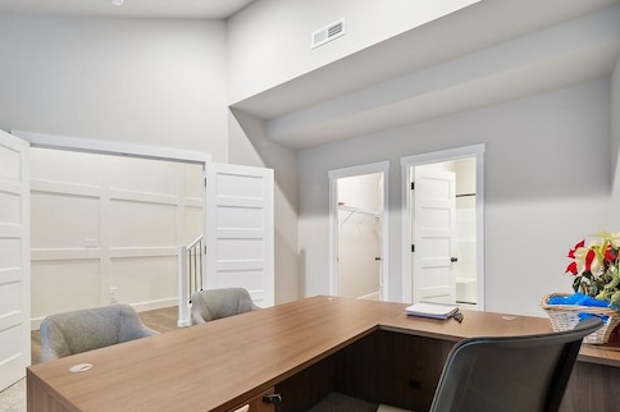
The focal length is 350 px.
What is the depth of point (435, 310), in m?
2.008
